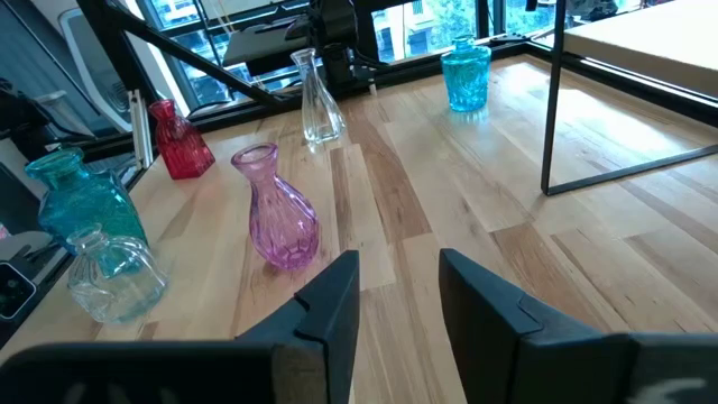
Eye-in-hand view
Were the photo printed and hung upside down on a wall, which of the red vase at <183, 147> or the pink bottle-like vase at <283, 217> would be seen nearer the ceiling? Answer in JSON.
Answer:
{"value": "the pink bottle-like vase"}
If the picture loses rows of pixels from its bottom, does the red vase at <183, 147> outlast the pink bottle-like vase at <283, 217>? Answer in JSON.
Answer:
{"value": "yes"}
